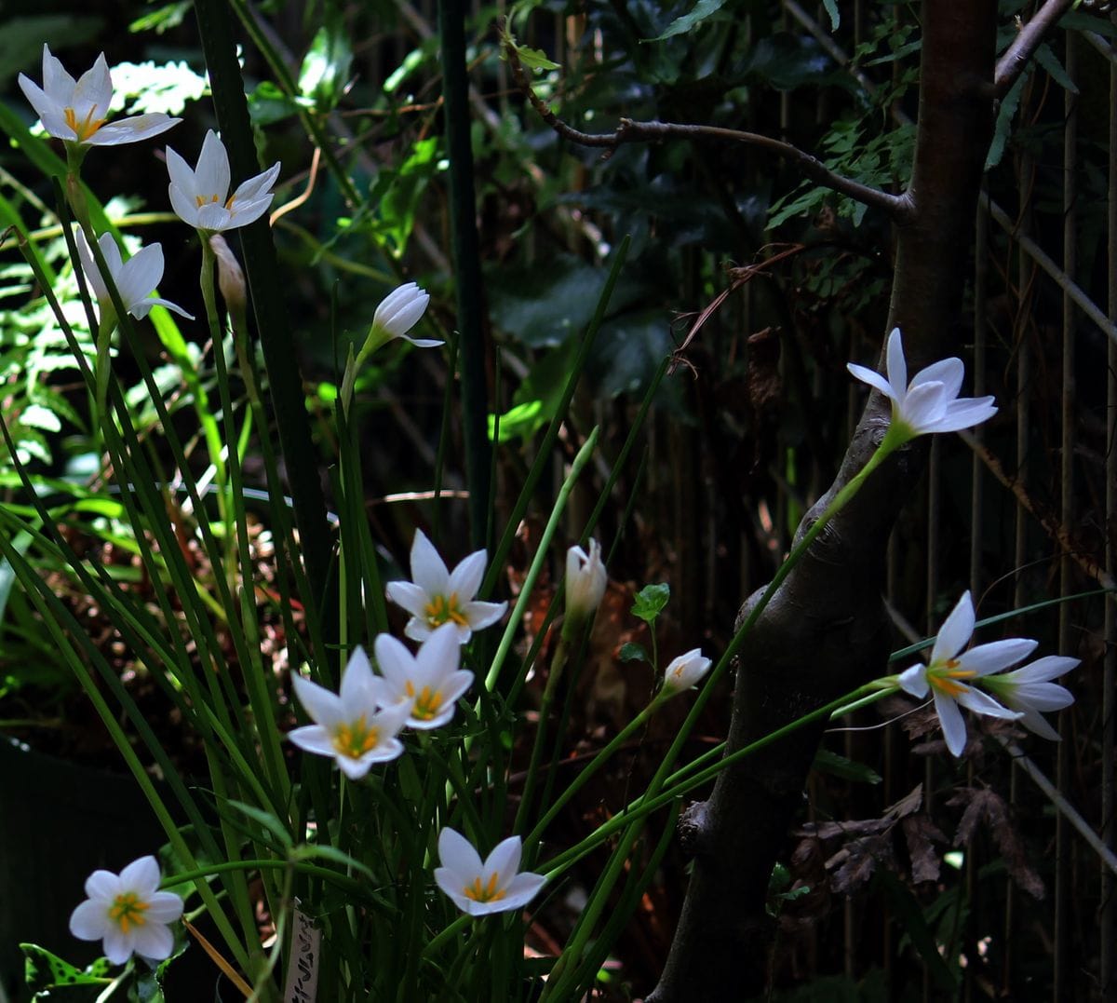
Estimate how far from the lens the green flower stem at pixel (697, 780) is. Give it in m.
Measured from the camera, the green flower stem at pixel (697, 780) is 0.679m away.
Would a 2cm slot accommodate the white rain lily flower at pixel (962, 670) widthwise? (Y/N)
N
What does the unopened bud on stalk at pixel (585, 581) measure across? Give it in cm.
The unopened bud on stalk at pixel (585, 581) measures 1.5cm across.
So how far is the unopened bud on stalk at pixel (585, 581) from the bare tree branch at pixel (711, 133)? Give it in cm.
The estimated distance from the bare tree branch at pixel (711, 133) to the unopened bud on stalk at pixel (585, 581) is 18.9cm.
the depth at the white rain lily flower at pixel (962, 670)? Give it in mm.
From where the picture was taken, the white rain lily flower at pixel (962, 670) is about 635mm away.
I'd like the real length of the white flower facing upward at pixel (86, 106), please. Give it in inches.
A ruler laid along the white flower facing upward at pixel (86, 106) would read about 2.3in.
